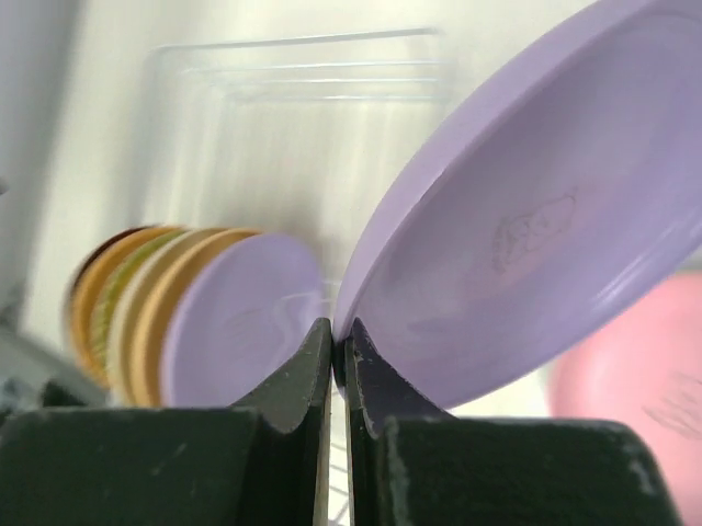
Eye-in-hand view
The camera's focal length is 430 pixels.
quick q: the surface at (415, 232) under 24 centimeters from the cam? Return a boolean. true
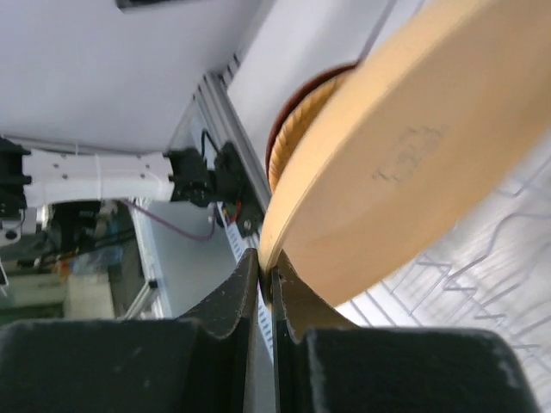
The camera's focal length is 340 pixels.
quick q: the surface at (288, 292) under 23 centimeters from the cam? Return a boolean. true
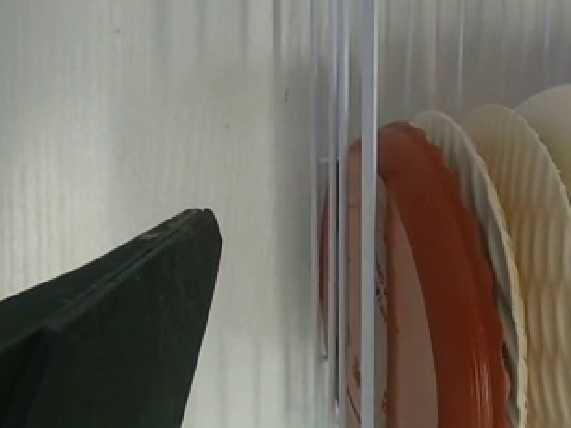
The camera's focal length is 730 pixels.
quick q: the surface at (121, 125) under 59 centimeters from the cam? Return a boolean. true
